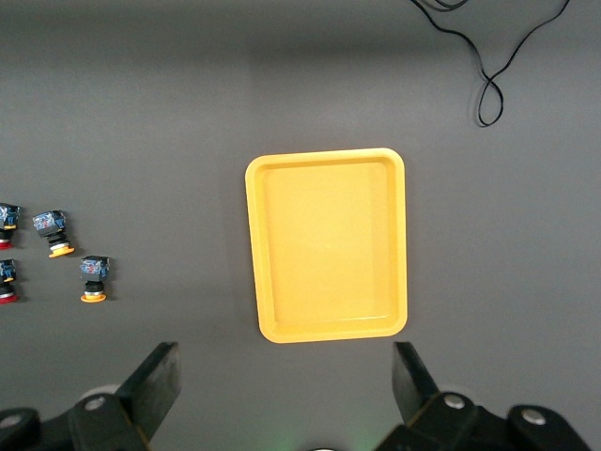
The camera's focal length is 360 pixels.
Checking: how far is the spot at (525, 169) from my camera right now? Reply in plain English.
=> I'd say 63.5 cm.
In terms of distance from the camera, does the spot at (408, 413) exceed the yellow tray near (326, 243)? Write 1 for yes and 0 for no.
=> 0
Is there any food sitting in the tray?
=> No, the tray is empty.
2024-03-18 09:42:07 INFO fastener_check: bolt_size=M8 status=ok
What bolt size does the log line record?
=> The log line records a bolt size of M8.
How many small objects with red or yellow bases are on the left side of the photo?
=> There are four of them.
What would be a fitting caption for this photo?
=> A robot gripper's view of an empty yellow tray on a grey surface, with small bottle-like objects off to the left.
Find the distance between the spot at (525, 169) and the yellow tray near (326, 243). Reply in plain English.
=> I'd say 37.4 cm.
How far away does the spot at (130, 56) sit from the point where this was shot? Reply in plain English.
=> The camera is 60.6 cm from the spot at (130, 56).
